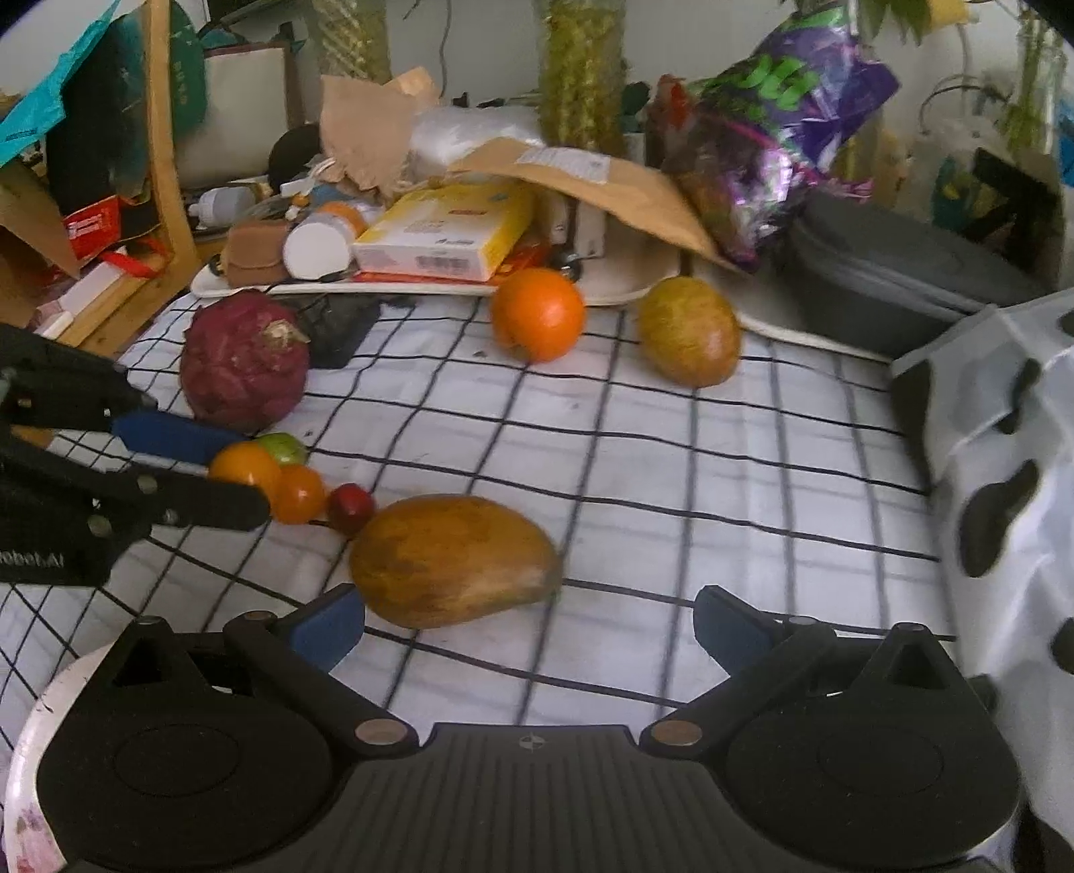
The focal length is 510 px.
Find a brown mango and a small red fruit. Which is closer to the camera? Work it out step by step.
Brown mango: pixel (454, 561), depth: about 16.4 cm
Small red fruit: pixel (351, 506), depth: about 20.4 cm
Depths: 16.4 < 20.4
Closer to the camera: brown mango
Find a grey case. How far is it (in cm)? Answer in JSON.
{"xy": [900, 269], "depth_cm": 20.5}
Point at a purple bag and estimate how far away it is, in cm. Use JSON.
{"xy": [772, 135], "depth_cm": 24.5}
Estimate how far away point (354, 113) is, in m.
0.319
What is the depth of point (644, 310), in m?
0.250
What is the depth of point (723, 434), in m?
0.235
